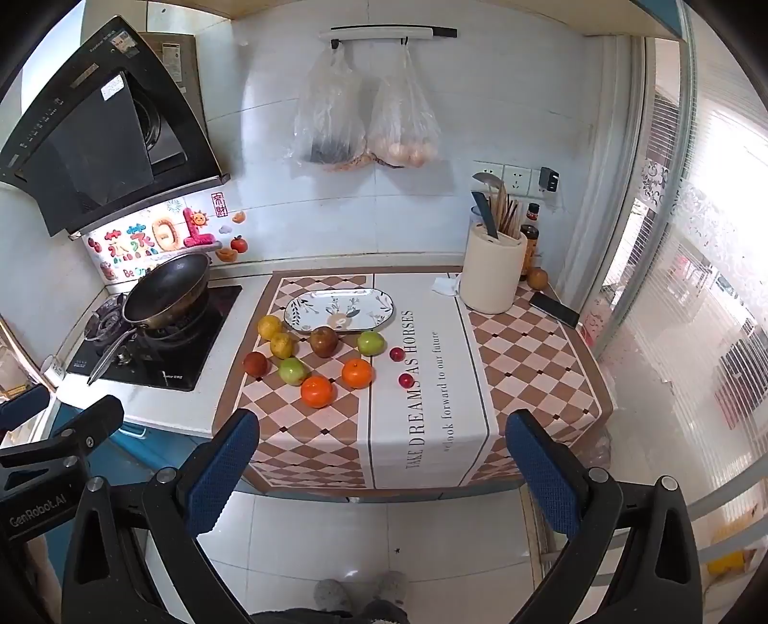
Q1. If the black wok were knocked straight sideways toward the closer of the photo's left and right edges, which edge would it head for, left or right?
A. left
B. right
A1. A

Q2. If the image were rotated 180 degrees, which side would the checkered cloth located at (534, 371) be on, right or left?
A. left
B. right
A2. A

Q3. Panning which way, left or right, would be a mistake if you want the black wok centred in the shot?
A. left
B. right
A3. B

